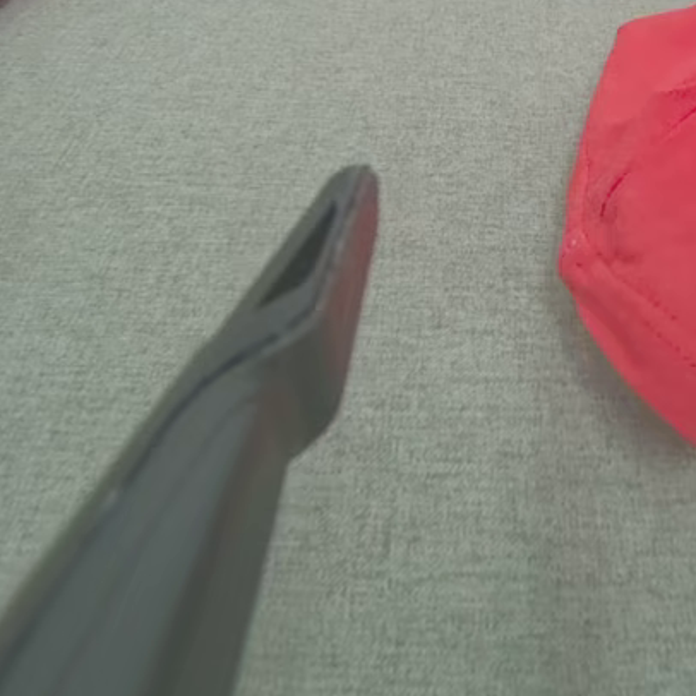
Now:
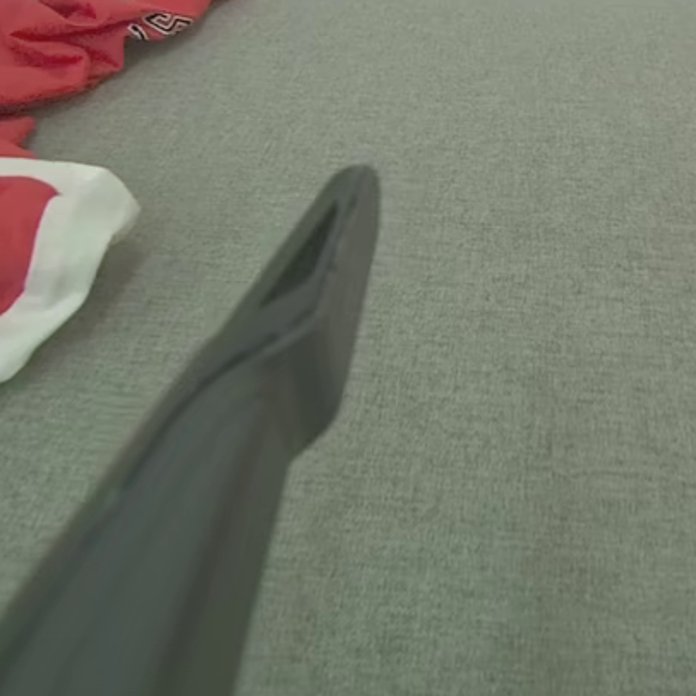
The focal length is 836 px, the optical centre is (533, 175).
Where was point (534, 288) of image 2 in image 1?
[381, 322]
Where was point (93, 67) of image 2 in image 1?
out of view
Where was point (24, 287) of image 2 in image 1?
out of view
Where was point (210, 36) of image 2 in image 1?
[20, 8]
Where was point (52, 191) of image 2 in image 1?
out of view
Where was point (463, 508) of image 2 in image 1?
[266, 636]
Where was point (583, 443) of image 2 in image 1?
[429, 533]
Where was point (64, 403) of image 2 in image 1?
out of view
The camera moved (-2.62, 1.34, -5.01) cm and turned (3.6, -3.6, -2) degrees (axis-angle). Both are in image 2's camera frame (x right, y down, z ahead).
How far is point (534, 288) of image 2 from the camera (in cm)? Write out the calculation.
Same point in image 1: (381, 322)
Lens distortion: small
With the camera's turn undone = (381, 322) rotated by (-3.6, 3.6, 2) degrees = (427, 371)
Shift in x = 427 - 534 = -107 px
Pixels from centre = 427 - 533 = -106 px
Depth = (focal length * move right - pixels from centre * move ahead) / shift = (836 * (-2.62) - (-106) * (-5.01)) / (-107) = (-2190.32 - 531.06) / (-107) = -2721.38 / (-107) = 25.4 cm
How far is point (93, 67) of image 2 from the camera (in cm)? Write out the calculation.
Same point in image 1: out of view, so can't triangulate
Depth ~ 33.9 cm
